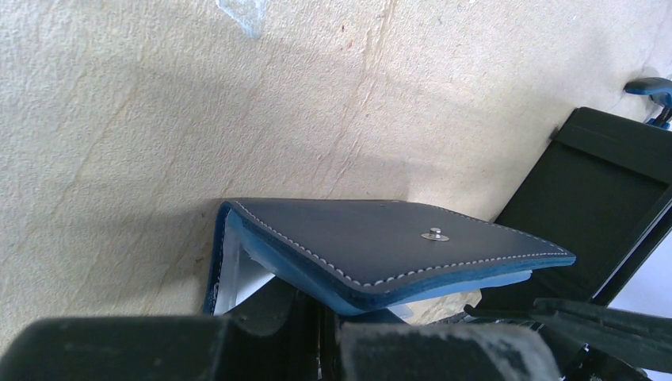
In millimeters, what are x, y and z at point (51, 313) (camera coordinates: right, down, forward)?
(-92, 39, 108)

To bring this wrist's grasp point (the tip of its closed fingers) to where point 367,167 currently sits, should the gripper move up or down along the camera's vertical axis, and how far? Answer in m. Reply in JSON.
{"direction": "up", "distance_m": 0.036}

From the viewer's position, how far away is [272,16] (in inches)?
4.01

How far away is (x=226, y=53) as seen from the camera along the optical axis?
0.100m

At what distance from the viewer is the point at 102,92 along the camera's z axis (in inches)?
3.45

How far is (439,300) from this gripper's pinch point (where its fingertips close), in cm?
17.0

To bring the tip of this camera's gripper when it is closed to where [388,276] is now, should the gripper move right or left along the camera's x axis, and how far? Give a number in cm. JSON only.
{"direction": "right", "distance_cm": 1.9}

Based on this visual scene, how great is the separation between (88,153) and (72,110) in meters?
0.012

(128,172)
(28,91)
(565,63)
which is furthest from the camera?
(565,63)

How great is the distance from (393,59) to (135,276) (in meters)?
0.125

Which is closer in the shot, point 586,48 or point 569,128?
point 586,48

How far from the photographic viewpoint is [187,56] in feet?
0.310

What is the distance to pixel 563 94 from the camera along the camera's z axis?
0.750 ft

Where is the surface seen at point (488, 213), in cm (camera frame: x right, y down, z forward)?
(11.0, 1.6, 25.4)

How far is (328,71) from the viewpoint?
121mm

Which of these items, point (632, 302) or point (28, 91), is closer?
point (28, 91)

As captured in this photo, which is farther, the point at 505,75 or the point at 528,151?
the point at 528,151

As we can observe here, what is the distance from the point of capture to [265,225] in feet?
0.338

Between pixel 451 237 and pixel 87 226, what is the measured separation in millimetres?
117

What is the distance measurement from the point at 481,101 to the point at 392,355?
0.582ft

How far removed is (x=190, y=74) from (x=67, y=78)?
28mm

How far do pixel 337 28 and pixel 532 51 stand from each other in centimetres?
12.8

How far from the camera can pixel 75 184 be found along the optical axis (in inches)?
3.71

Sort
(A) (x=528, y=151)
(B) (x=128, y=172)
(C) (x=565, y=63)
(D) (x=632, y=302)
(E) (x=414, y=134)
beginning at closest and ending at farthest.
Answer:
1. (B) (x=128, y=172)
2. (E) (x=414, y=134)
3. (C) (x=565, y=63)
4. (A) (x=528, y=151)
5. (D) (x=632, y=302)

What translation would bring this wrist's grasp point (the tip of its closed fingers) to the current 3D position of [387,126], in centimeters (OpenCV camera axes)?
(2.8, -5.3, 0.3)

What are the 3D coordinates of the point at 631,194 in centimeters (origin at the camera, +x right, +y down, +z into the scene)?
(18.0, 0.2, 20.9)

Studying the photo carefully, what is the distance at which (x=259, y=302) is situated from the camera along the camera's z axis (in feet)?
0.271
